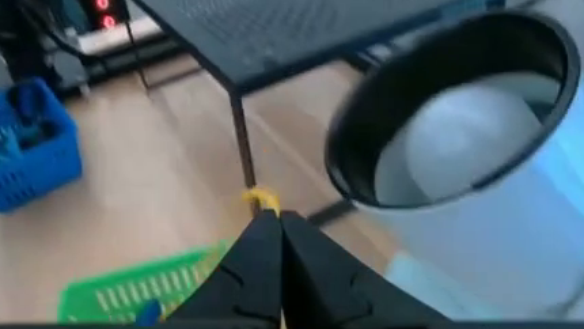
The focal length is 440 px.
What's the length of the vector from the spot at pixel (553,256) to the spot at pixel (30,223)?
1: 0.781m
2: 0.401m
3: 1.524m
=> 2
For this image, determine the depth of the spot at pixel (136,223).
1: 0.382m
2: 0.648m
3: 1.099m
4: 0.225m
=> 1
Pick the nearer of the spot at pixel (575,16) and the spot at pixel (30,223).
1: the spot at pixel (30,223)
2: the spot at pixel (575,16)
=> 1
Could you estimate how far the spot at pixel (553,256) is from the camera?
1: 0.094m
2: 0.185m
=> 2
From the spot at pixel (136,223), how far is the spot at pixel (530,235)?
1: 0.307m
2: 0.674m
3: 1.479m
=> 1
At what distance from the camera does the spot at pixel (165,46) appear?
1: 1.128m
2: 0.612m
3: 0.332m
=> 2
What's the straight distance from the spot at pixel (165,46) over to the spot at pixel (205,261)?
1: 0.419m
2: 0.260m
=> 1
